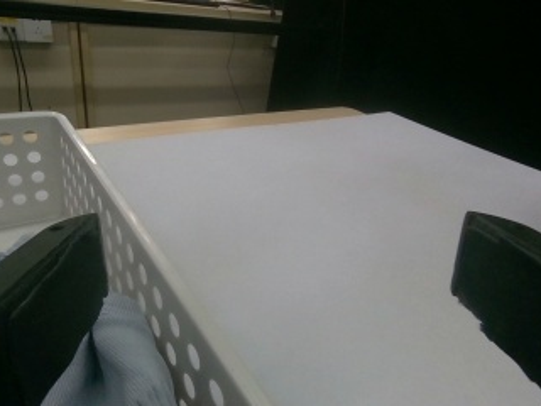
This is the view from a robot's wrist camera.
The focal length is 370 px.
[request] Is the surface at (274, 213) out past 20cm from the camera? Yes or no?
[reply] yes
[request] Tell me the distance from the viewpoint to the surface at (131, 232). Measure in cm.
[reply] 15.5cm
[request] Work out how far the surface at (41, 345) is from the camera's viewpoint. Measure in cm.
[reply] 6.1cm
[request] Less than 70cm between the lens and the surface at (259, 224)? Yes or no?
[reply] yes
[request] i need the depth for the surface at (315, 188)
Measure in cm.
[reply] 40.7cm
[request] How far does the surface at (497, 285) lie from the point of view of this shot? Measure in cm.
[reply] 8.0cm
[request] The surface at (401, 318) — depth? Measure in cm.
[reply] 26.1cm
